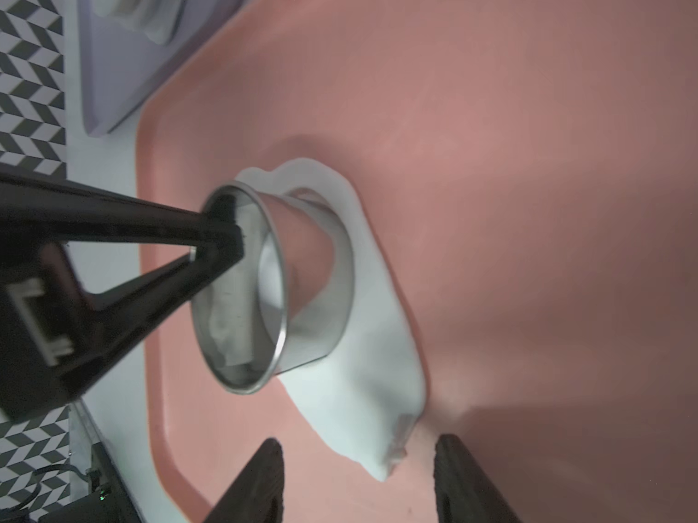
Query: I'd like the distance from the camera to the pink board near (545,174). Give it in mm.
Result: Around 82 millimeters.
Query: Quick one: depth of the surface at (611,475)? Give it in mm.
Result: Around 76 millimeters.
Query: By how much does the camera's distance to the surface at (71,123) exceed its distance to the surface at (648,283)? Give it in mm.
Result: Around 344 millimeters.
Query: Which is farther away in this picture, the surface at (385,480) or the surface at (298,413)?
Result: The surface at (298,413).
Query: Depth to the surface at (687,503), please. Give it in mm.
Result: Around 68 millimeters.
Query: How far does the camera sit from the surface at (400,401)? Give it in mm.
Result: Around 107 millimeters.
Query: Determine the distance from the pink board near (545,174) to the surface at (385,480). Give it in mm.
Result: Around 108 millimeters.
